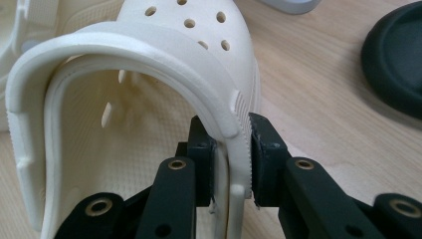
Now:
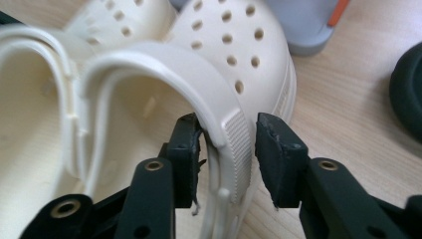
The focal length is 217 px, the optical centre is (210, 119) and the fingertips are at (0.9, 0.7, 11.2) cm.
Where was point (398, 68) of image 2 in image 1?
[375, 28]
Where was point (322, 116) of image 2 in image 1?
[299, 69]
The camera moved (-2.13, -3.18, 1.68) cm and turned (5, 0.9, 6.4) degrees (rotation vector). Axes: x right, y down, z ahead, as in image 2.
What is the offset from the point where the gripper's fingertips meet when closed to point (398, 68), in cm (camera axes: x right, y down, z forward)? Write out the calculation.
Same point in image 1: (375, 28)
Lens distortion: small
Without the rotation = (375, 28) rotated by (-5, -0.9, -6.4) degrees = (355, 34)
Disparity in x = 355 - 398 = -43 px
Pixels from centre = 355 - 210 = 145 px
Depth = (focal length × move right - pixels from centre × move ahead) / disparity = (217 × (-2.13) - 145 × 1.68) / (-43) = (-462.21 - 243.6) / (-43) = -705.81 / (-43) = 16.4 cm
Right of the camera ≈ 14.4 cm
Down from the camera ≈ -3.9 cm
Offset = (right, down, depth) - fingertips = (14.4, -3.9, 16.4) - (0.9, 0.7, 11.2) = (13.5, -4.6, 5.2) cm
Between the fingers? no
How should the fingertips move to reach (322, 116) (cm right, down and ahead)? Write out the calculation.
Same point in image 1: (299, 69)
Lens distortion: small
Without the rotation = (299, 69) rotated by (-5, -0.9, -6.4) degrees = (289, 80)
Disparity in y = 80 - 116 = -36 px
Pixels from centre = 80 - 119 = -39 px
Depth = (focal length × move down - pixels from centre × move ahead) / disparity = (217 × (-3.18) - (-39) × 1.68) / (-36) = (-690.06 - (-65.52)) / (-36) = -624.54 / (-36) = 17.3 cm
Right of the camera = (x - centre x) × depth / focal length = (322 - 210) × 17.3 / 217 = 8.9 cm
Down from the camera = (y - centre y) × depth / focal length = (116 - 119) × 17.3 / 217 = -0.2 cm
Offset = (right, down, depth) - fingertips = (8.9, -0.2, 17.3) - (0.9, 0.7, 11.2) = (8.0, -0.9, 6.1) cm
Between the fingers? no
